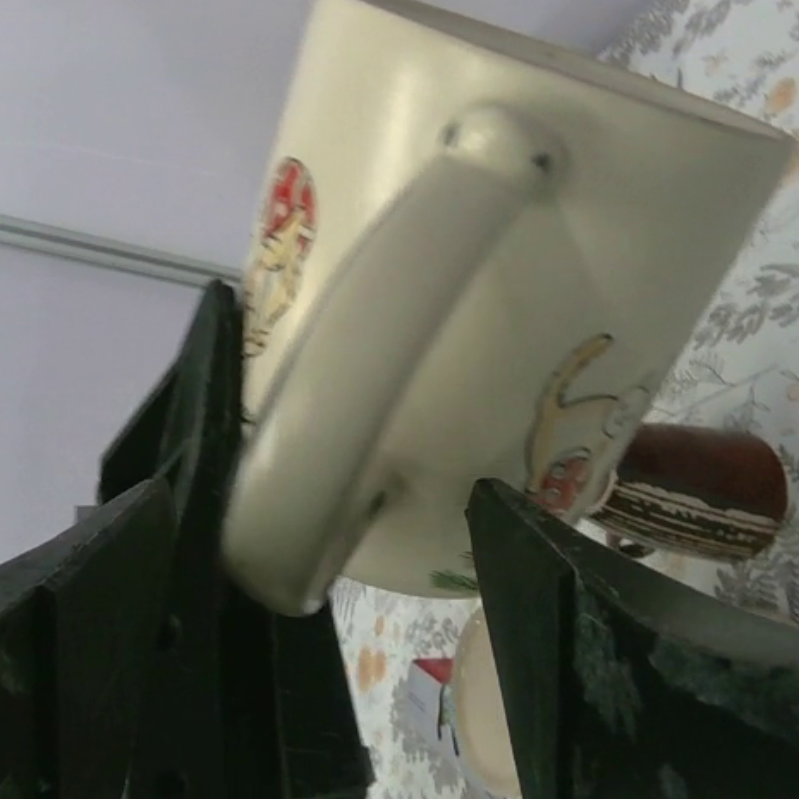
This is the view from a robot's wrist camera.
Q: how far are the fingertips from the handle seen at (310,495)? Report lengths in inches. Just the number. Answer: 1.5
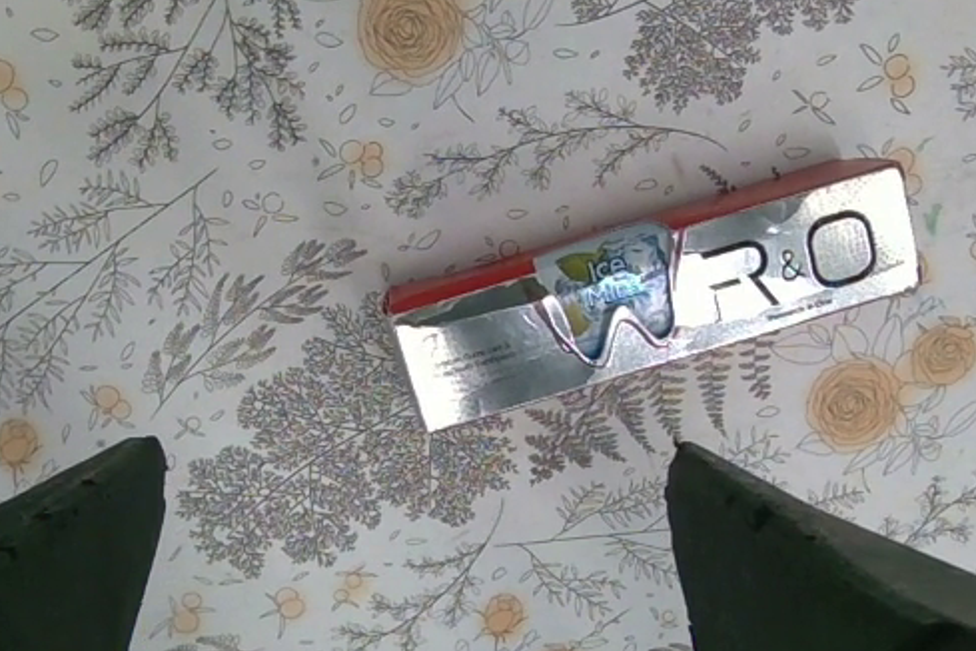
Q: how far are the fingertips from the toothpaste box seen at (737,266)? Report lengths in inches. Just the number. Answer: 7.7
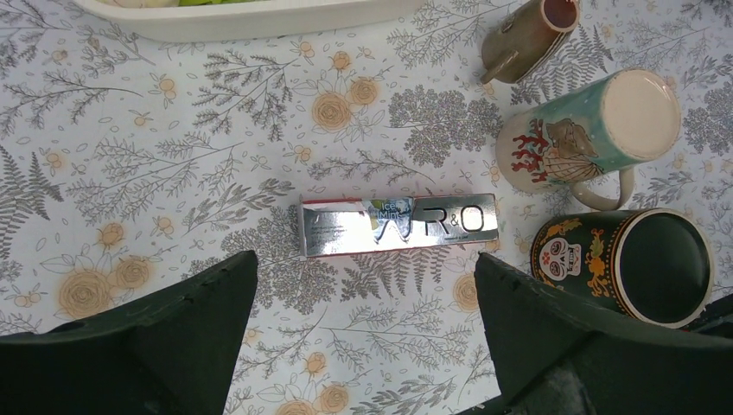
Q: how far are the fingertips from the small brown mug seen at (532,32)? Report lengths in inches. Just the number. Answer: 12.4
